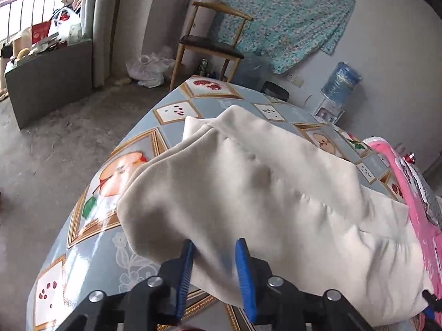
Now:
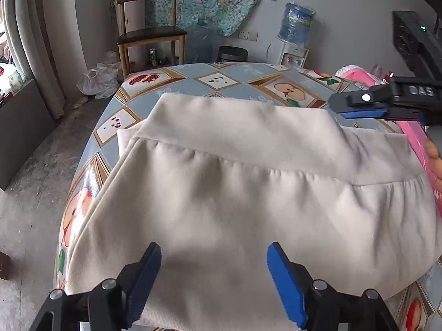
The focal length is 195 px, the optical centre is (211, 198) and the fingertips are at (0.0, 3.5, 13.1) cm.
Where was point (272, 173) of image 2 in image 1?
[303, 197]
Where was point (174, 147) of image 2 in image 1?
[240, 146]
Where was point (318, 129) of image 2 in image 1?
[344, 177]
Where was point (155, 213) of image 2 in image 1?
[217, 186]
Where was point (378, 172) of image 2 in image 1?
[379, 226]
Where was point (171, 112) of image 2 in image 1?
[238, 121]
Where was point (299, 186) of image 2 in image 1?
[320, 214]
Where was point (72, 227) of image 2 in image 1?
[114, 181]
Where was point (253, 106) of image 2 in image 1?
[301, 142]
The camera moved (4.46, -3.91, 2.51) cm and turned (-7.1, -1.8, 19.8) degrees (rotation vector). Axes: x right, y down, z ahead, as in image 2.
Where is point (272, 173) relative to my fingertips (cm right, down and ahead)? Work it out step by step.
Same point in image 1: (303, 197)
Lens distortion: too large to triangulate
Depth by eye ≈ 16.1 cm
Right of the camera ≈ 5.2 cm
Down from the camera ≈ -2.1 cm
From the fingertips = (right, down, depth) - fingertips = (5.2, -2.1, 16.1) - (0.0, 3.5, 13.1) = (5.2, -5.6, 3.0) cm
Would closing now pinch that exact spot? no
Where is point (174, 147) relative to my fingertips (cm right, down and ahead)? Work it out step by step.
Same point in image 1: (240, 146)
Lens distortion: small
With the camera's turn undone = (240, 146) rotated by (7.1, 1.8, -19.8) degrees = (223, 111)
Shift in x = 223 - 174 = 49 px
Pixels from centre = 223 - 211 = 12 px
Depth = (focal length · move right - pixels from centre · move ahead) / shift = (195 · 4.46 - 12 · 2.51) / 49 = (869.7 - 30.12) / 49 = 839.58 / 49 = 17.1 cm
Right of the camera ≈ -3.4 cm
Down from the camera ≈ -4.6 cm
From the fingertips = (right, down, depth) - fingertips = (-3.4, -4.6, 17.1) - (0.0, 3.5, 13.1) = (-3.4, -8.1, 4.0) cm
Would closing now pinch that exact spot? no
